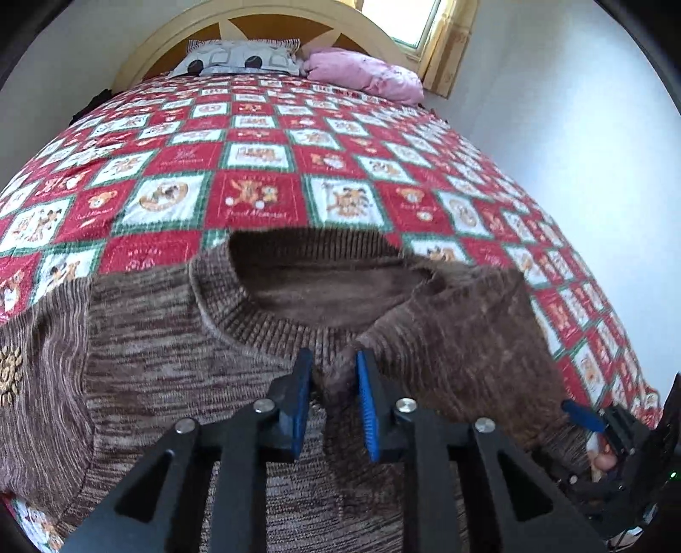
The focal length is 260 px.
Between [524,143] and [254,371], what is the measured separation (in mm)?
2098

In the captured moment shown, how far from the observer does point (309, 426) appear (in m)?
0.12

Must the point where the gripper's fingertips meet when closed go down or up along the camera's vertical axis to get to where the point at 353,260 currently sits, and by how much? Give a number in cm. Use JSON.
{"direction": "up", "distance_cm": 5.8}

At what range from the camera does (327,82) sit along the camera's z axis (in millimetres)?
871

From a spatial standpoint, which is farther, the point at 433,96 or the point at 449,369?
the point at 433,96

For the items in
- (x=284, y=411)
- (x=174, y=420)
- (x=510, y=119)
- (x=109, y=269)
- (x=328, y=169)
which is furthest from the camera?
(x=510, y=119)

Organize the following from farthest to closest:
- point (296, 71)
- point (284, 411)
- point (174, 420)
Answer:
point (296, 71) → point (174, 420) → point (284, 411)

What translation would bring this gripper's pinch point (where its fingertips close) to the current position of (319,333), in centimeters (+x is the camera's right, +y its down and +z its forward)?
(-0.8, -0.8, 3.0)

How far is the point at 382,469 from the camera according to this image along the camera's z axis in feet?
0.38

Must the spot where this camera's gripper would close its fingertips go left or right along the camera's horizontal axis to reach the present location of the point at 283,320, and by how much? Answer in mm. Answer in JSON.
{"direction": "left", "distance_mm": 30}

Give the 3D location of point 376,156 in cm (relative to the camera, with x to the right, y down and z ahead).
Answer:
(7.2, -21.9, 38.5)

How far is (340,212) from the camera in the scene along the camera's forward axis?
254 mm

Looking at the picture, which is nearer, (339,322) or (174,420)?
(174,420)

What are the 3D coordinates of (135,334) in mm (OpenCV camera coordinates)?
(-121, 27, 126)

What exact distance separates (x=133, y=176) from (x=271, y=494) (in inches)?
12.99

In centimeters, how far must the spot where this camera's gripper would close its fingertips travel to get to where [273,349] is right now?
3.8

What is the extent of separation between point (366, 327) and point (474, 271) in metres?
0.14

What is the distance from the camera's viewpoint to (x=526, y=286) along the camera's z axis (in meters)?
0.22

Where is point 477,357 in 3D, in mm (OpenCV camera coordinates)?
(109, 50, 169)

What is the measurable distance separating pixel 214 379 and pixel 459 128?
7.322ft

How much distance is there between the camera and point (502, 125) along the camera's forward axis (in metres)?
1.37

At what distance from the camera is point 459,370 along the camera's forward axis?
159 mm

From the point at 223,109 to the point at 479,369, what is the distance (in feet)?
2.04

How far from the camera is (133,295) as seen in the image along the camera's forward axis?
0.14 m

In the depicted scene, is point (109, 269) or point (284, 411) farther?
point (109, 269)

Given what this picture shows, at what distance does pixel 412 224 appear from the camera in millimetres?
278

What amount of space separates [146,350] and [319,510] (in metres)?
0.13
